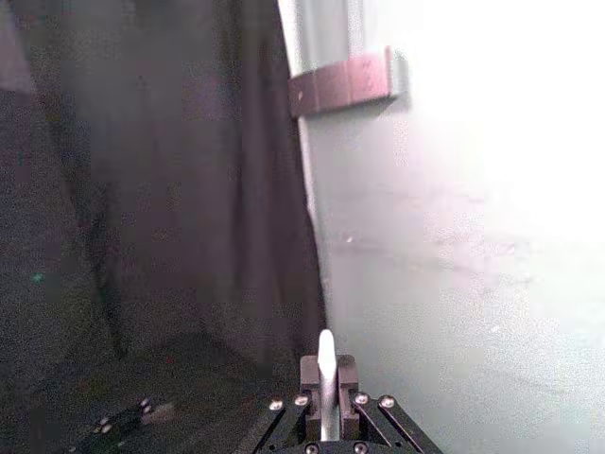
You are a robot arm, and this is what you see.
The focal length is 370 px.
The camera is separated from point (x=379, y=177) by 77.8 cm.
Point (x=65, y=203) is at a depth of 68.7 cm.
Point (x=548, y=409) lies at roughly 63.6 cm from the camera.
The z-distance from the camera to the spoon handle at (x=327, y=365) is 14.2 cm.
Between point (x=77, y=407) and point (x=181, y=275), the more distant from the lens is point (x=181, y=275).
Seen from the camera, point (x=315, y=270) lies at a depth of 91.7 cm.
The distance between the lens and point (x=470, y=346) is 71.3 cm.
